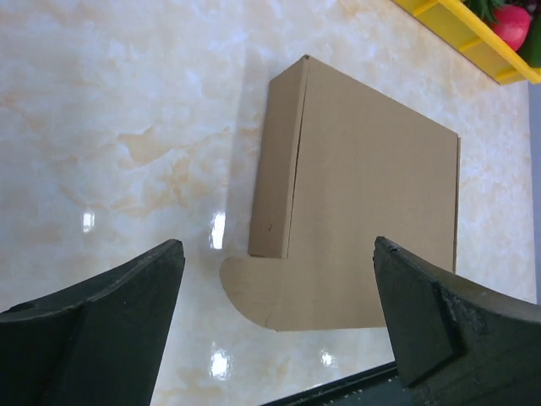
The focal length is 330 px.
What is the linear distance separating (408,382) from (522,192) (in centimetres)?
72.7

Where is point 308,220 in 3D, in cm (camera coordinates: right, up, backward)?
(3.0, -1.5, -28.6)

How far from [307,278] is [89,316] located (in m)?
0.221

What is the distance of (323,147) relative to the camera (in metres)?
0.298

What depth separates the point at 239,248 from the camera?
319 millimetres

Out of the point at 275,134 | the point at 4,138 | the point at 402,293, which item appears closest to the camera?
the point at 402,293

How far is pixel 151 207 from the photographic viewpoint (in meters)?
0.277

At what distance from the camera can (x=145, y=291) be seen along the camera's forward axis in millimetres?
108

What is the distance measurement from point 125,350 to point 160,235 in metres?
0.194

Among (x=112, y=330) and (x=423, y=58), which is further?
(x=423, y=58)

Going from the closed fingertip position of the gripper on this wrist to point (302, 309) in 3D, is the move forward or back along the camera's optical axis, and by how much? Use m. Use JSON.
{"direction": "forward", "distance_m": 0.129}

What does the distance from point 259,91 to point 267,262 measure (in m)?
0.178

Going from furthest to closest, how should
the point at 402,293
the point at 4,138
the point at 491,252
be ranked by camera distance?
the point at 491,252
the point at 4,138
the point at 402,293

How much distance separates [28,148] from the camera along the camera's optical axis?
233mm

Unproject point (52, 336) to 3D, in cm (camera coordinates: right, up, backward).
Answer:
(-4.4, -2.6, -6.4)

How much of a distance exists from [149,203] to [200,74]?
0.128m

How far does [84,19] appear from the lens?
25.6cm

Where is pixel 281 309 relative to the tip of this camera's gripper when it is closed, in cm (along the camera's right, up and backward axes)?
(0.5, -6.7, -11.9)

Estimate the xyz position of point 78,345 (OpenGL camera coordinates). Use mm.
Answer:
(-44, -31, -72)

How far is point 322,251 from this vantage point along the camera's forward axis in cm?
29.2

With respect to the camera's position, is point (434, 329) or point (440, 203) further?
point (440, 203)

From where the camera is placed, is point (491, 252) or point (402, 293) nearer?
point (402, 293)

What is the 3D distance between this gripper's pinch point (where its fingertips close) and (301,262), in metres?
0.136

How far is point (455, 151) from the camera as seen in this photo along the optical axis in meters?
0.420

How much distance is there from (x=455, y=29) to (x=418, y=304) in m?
0.541

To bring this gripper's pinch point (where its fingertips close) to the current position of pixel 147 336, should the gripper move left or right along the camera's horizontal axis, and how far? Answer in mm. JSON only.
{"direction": "left", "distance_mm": 43}

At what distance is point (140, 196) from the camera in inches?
10.74
